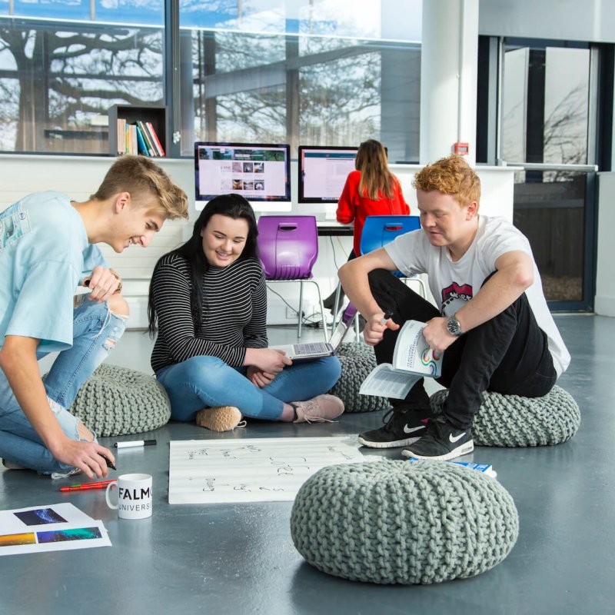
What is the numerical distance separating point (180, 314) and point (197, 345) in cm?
11

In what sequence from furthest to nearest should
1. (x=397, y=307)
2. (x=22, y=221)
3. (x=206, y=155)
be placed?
(x=206, y=155) > (x=397, y=307) > (x=22, y=221)

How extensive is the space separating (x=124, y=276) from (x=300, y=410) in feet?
10.1

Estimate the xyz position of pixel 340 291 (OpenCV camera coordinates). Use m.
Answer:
(0.20, -0.09, 5.07)

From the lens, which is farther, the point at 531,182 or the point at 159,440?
the point at 531,182

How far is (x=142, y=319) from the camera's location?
219 inches

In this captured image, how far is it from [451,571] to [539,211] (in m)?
5.83

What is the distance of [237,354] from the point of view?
2.69 meters

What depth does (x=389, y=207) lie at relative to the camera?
4.95m

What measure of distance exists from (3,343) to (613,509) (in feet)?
4.49

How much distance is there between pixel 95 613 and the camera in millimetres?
1329

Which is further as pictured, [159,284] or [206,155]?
[206,155]

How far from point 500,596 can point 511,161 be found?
5.80 metres

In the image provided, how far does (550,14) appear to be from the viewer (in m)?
6.53

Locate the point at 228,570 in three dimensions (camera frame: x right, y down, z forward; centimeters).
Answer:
(-14, 47, 151)

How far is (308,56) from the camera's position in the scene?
6.57m

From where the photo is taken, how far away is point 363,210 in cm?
498

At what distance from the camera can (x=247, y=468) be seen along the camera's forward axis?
2.17 m

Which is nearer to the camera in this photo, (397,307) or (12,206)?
(12,206)

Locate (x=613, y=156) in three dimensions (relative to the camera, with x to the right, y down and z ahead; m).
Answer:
(2.49, -1.23, 6.88)

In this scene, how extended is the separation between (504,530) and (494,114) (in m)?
5.67

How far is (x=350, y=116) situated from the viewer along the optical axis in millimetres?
6727

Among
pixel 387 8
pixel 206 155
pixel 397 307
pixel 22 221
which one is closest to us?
pixel 22 221
